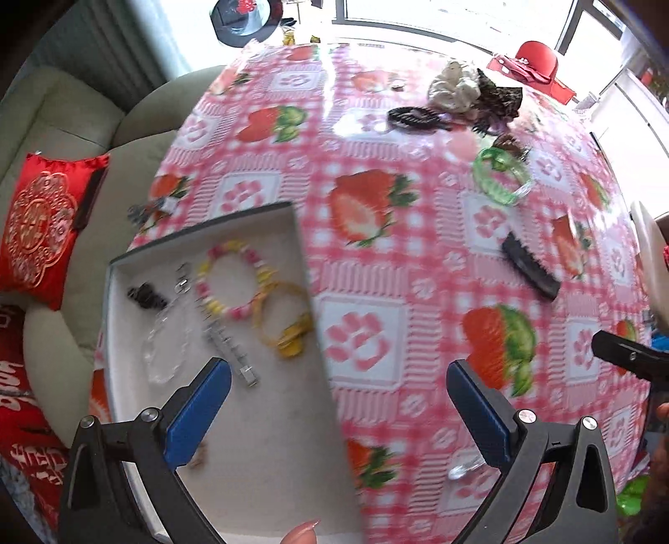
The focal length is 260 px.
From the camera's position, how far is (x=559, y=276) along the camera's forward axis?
20.2 cm

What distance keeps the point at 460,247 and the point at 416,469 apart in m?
0.197

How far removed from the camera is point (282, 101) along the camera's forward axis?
0.947 feet

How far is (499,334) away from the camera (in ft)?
0.627

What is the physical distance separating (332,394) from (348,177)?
199 millimetres

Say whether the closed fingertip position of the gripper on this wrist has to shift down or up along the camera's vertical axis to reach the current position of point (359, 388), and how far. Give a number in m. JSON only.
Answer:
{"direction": "down", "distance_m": 0.044}

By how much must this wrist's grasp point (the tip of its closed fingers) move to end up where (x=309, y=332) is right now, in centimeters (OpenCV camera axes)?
(-2.1, 0.1, 6.4)

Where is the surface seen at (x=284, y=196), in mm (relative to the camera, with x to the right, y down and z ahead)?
(-52, -87, 238)

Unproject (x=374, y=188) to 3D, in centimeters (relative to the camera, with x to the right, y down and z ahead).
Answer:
(3.6, -9.4, 23.6)

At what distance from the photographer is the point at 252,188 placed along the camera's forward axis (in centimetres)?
24.3

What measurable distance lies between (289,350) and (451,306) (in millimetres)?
136

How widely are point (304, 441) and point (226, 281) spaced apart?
146mm

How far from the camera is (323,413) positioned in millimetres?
178

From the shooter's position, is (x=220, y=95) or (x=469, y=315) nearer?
(x=469, y=315)

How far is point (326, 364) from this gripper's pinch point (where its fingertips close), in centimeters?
6.6

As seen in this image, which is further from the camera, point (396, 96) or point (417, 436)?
point (396, 96)

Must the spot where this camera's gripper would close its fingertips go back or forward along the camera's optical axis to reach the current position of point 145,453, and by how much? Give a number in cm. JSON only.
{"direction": "back", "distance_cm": 8.6}

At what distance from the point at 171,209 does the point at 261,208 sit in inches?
5.58

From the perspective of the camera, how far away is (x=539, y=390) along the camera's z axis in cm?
17.3

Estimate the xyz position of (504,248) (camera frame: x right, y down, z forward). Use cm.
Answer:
(16.0, -3.6, 20.7)

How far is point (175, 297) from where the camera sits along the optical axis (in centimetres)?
20.7

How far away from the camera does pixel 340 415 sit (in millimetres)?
180

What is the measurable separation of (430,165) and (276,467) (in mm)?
322

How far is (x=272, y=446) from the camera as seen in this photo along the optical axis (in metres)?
0.170

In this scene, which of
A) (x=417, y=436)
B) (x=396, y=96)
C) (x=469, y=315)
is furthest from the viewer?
(x=396, y=96)

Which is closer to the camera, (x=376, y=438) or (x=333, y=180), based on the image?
(x=376, y=438)

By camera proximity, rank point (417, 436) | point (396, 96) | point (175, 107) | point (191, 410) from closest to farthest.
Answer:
point (191, 410) < point (417, 436) < point (396, 96) < point (175, 107)
